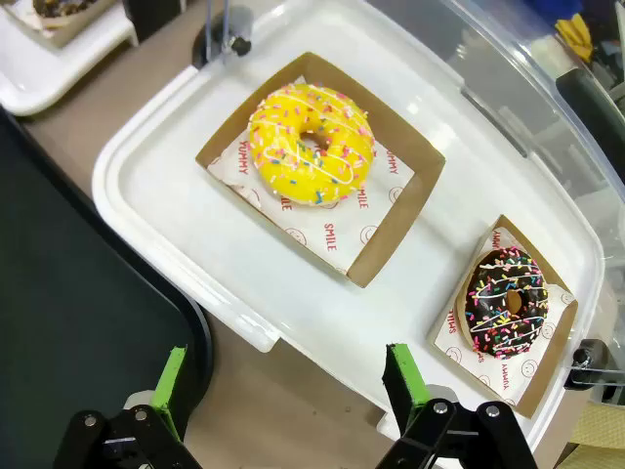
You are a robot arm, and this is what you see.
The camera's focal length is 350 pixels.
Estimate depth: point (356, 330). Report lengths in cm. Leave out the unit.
25.5
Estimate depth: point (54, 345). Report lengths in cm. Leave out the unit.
20.5
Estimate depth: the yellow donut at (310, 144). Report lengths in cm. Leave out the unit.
24.7
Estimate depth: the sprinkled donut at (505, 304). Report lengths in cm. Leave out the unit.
24.7
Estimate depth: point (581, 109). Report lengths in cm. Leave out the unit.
9.6
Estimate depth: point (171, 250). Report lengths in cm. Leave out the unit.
21.8
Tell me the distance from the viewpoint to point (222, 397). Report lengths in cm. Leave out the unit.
23.0
